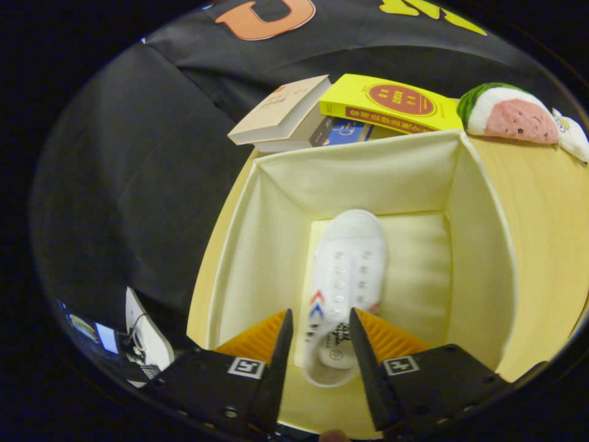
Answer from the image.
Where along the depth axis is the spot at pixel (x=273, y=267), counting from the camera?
About 20.9 cm

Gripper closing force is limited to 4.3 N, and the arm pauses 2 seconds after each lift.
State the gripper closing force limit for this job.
4.3 N

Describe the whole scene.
A wide-angle view from a gripper looks down into an open cream-colored box with a white shoe inside. Behind the box, some books and a plush watermelon slice sit on a light wooden surface. A black cloth backdrop with colored shapes at the top fills much of the background.

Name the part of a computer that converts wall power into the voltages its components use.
The power supply unit

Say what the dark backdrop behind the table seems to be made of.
Black fabric

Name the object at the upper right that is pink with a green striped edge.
A plush watermelon slice

